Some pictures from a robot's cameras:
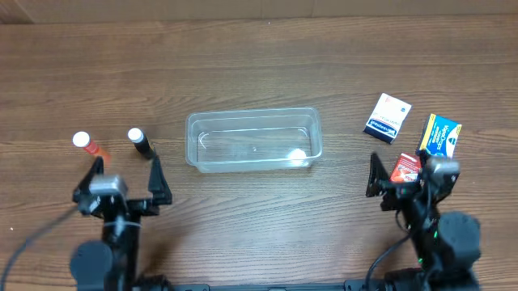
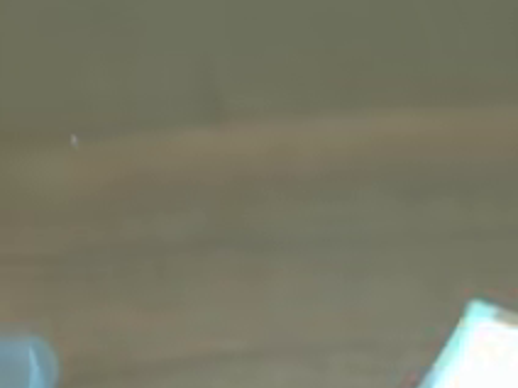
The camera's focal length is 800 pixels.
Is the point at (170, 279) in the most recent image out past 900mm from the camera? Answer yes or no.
no

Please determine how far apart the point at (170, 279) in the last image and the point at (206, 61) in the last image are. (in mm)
208mm

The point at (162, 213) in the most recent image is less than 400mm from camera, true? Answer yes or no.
no

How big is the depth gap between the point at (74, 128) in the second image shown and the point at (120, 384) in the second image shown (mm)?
240mm

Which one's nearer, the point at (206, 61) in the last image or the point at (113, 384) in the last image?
the point at (113, 384) in the last image

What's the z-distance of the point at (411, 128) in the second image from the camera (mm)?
624mm

